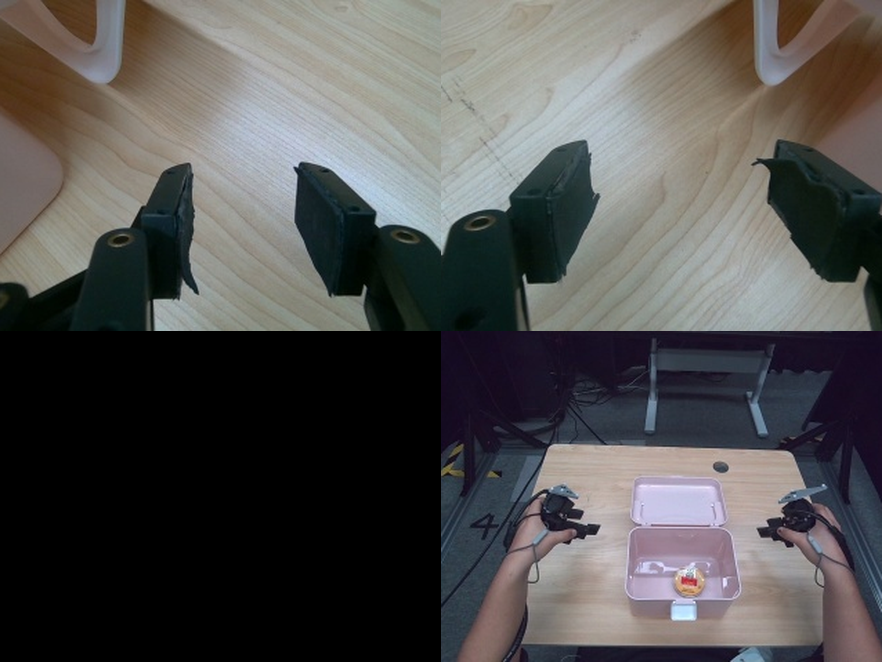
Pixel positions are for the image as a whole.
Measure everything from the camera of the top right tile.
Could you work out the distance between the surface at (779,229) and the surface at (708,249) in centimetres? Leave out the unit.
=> 4.9
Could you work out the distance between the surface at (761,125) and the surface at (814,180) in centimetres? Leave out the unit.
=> 14.3
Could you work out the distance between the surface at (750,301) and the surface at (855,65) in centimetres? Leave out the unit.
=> 21.8
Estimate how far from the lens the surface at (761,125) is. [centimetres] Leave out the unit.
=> 21.9
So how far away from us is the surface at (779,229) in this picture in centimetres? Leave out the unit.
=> 19.2
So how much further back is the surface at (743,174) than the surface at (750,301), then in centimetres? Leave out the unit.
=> 2.9
